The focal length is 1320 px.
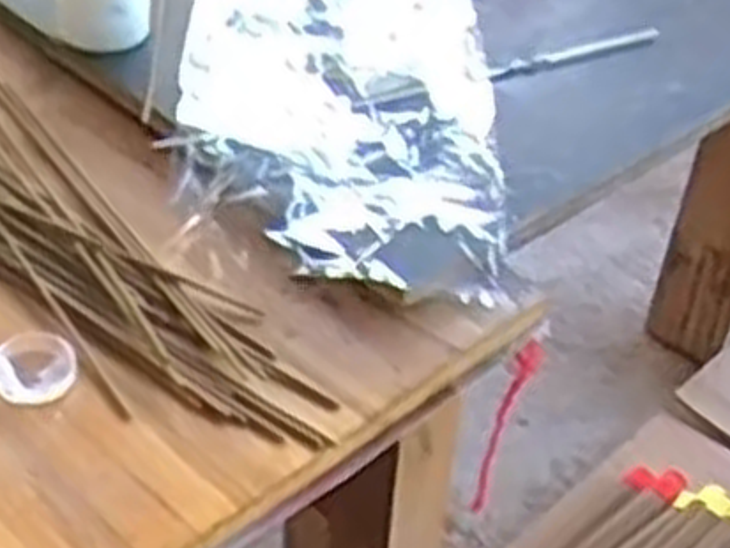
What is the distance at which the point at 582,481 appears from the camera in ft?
3.79

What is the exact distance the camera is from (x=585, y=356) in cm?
125.7

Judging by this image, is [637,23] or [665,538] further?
[665,538]

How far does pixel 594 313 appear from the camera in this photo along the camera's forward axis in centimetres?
132.6

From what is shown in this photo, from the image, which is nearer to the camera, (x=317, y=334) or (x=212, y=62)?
(x=317, y=334)

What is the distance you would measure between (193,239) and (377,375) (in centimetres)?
11.5

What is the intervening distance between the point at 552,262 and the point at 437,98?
663mm

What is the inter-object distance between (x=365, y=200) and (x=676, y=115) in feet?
0.70

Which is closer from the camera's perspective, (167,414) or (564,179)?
(167,414)

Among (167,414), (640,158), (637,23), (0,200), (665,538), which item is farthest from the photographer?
(665,538)

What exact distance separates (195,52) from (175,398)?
236mm

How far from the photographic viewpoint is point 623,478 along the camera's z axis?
113.2 cm

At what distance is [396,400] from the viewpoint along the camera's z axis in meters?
0.59

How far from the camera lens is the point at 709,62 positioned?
2.715 feet

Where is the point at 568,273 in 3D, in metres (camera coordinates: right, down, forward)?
(0.208, -0.001, 1.366)

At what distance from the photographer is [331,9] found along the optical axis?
2.614 ft

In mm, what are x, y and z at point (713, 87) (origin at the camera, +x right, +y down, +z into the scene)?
(209, -112, 800)

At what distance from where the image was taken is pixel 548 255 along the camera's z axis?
1382 mm

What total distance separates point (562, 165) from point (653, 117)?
8.9 cm

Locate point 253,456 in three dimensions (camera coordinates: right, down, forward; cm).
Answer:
(-4.8, 7.8, 56.2)

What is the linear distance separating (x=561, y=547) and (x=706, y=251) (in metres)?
0.30

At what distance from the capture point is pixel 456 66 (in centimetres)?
76.3

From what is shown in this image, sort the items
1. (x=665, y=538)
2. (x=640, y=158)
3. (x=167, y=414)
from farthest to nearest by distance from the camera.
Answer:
(x=665, y=538), (x=640, y=158), (x=167, y=414)
